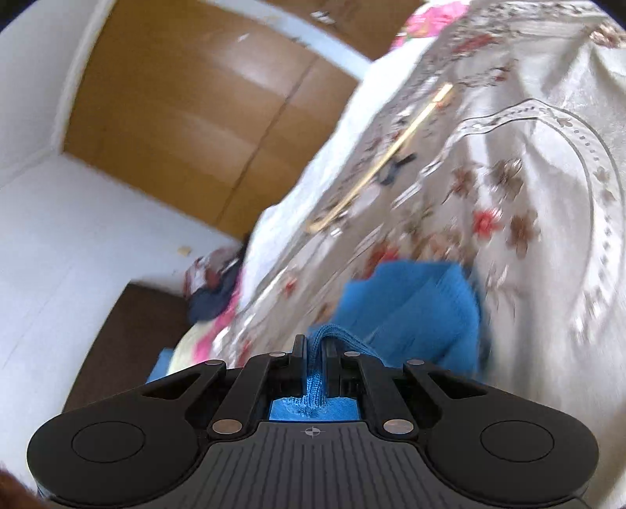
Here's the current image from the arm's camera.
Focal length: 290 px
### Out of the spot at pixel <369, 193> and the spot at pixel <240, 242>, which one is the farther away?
The spot at pixel <240, 242>

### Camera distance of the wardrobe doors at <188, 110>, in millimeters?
1808 millimetres

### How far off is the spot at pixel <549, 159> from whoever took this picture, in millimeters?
184 millimetres

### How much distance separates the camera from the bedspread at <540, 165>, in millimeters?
194 millimetres

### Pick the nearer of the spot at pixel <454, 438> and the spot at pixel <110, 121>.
The spot at pixel <454, 438>

